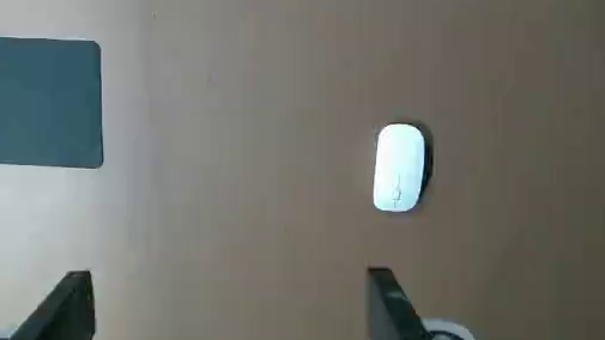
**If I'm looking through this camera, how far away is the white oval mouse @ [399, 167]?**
57.0 centimetres

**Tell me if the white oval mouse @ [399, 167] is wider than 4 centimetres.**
Yes

